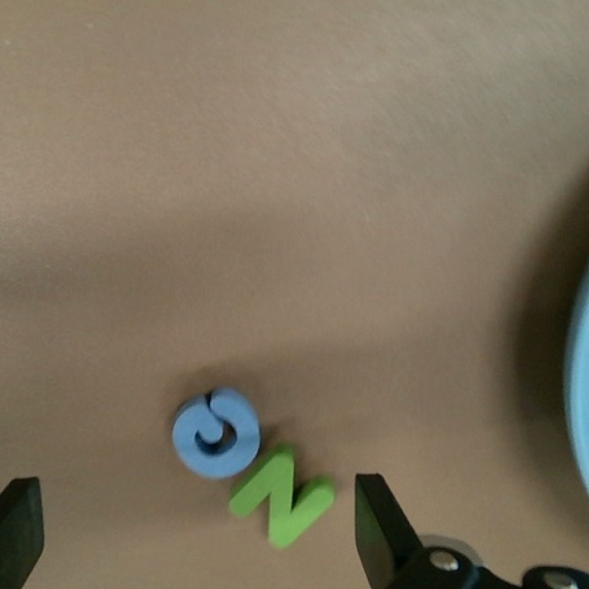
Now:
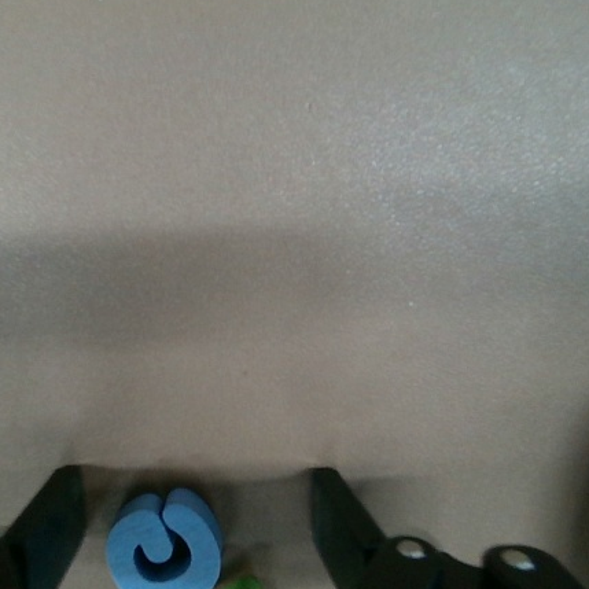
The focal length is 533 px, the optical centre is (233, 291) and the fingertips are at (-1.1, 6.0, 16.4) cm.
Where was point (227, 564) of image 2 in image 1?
[264, 434]
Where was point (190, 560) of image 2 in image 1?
[236, 437]
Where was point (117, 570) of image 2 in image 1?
[183, 452]
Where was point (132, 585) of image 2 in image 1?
[197, 461]
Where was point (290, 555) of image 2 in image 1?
[310, 420]
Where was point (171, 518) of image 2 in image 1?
[218, 409]
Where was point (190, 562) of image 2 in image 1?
[236, 438]
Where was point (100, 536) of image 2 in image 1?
[165, 429]
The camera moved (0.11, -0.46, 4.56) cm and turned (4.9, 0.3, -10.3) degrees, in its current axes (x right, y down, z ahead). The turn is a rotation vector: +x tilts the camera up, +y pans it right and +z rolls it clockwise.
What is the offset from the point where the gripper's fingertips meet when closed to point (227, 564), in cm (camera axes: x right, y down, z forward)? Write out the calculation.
Match in image 1: (264, 434)
Lens distortion: small
Corrected for the turn = (264, 434) rotated by (-4.9, -0.3, 10.3) degrees = (231, 487)
Parallax in y = 487 − 564 = -77 px
Pixels from centre = 487 − 291 = 196 px
Depth = (focal length × move down − pixels from centre × move ahead) / parallax = (533 × (-0.46) − 196 × 4.56) / (-77) = (-245.18 − 893.76) / (-77) = -1138.94 / (-77) = 14.8 cm
Right of the camera = (x − centre x) × depth / focal length = (227 − 233) × 14.8 / 533 = -0.2 cm
Down from the camera = (y − centre y) × depth / focal length = (564 − 291) × 14.8 / 533 = 7.6 cm
From the fingertips = (right, down, depth) − fingertips = (-0.2, 7.6, 14.8) − (-1.1, 6.0, 16.4) = (0.9, 1.6, -1.6) cm
Between the fingers? maybe
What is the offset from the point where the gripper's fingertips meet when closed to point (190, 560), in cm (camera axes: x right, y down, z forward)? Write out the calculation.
Match in image 1: (236, 437)
Lens distortion: small
Corrected for the turn = (236, 437) rotated by (-4.9, -0.3, 10.3) degrees = (202, 485)
Parallax in y = 485 − 560 = -75 px
Pixels from centre = 485 − 291 = 194 px
Depth = (focal length × move down − pixels from centre × move ahead) / parallax = (533 × (-0.46) − 194 × 4.56) / (-75) = (-245.18 − 884.64) / (-75) = -1129.82 / (-75) = 15.1 cm
Right of the camera = (x − centre x) × depth / focal length = (190 − 233) × 15.1 / 533 = -1.2 cm
Down from the camera = (y − centre y) × depth / focal length = (560 − 291) × 15.1 / 533 = 7.6 cm
From the fingertips = (right, down, depth) − fingertips = (-1.2, 7.6, 15.1) − (-1.1, 6.0, 16.4) = (-0.1, 1.6, -1.3) cm
Between the fingers? maybe
